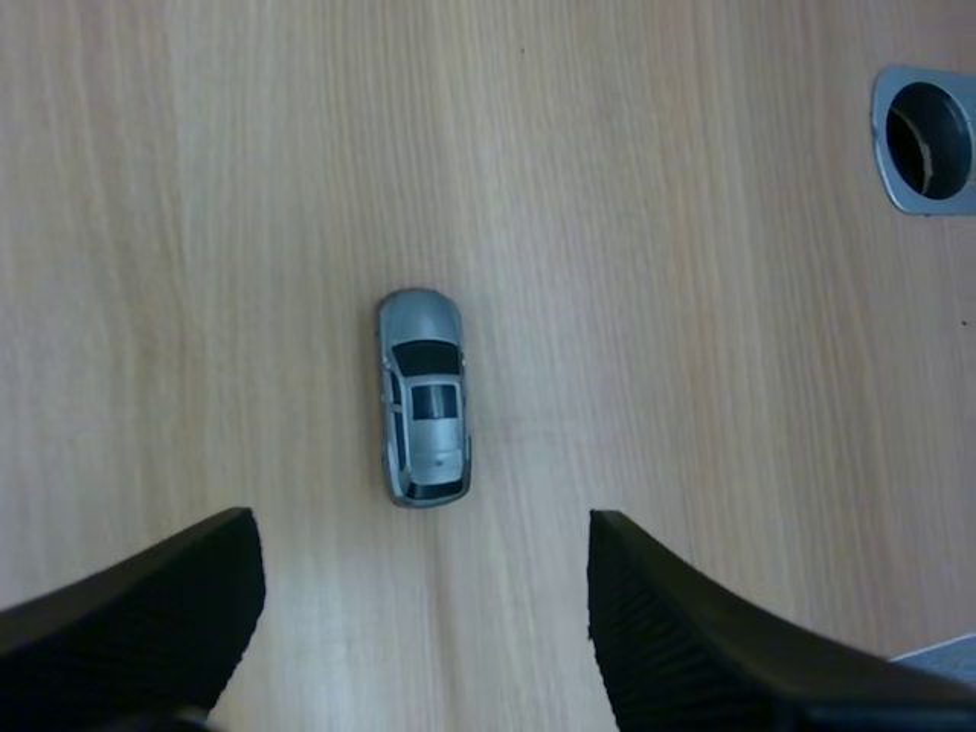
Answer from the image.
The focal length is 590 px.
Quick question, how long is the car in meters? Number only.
0.067
